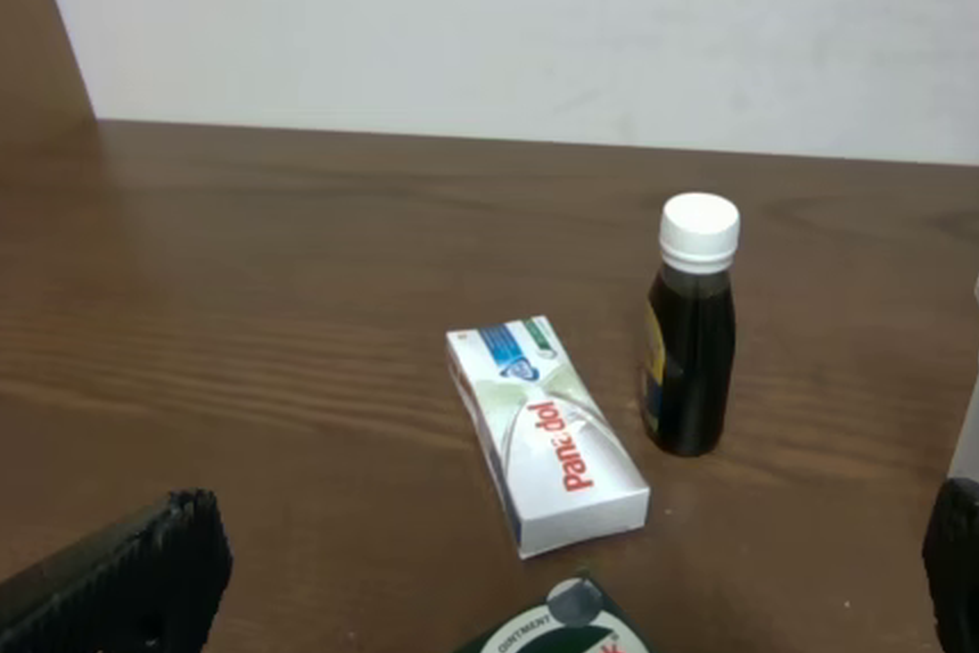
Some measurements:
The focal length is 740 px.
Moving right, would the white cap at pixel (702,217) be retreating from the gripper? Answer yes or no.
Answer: Yes
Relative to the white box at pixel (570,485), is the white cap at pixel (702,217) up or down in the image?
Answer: Up
